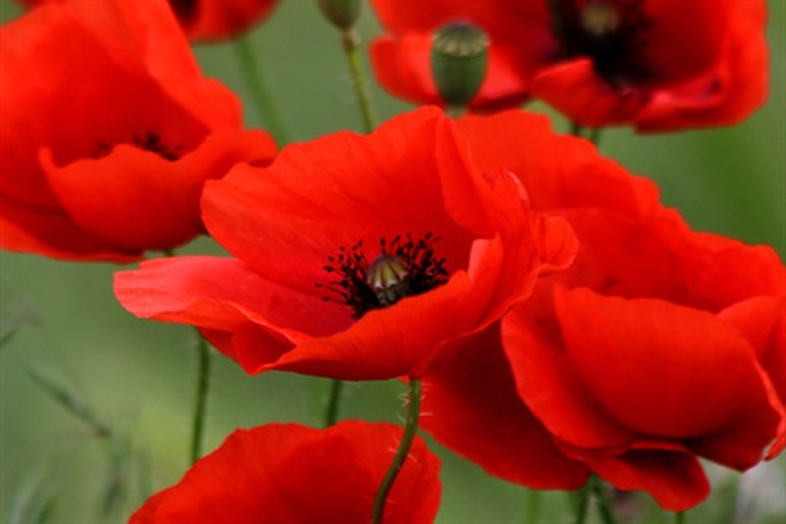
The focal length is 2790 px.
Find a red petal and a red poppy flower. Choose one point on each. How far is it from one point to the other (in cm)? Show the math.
Red petal: pixel (670, 374), depth ≈ 45.0 cm
Red poppy flower: pixel (356, 256), depth ≈ 47.1 cm
Offset across the image ≈ 5.4 cm
Depth offset = 47.1 - 45.0 = 2.1 cm
Total distance = sqrt(offset across the image^2 + depth offset^2) = sqrt(5.4^2 + 2.1^2) = 5.8 cm
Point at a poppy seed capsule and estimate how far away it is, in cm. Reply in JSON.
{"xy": [459, 63], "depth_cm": 52.1}
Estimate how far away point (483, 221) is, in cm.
44.7
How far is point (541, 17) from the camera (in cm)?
60.8
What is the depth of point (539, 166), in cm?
47.3
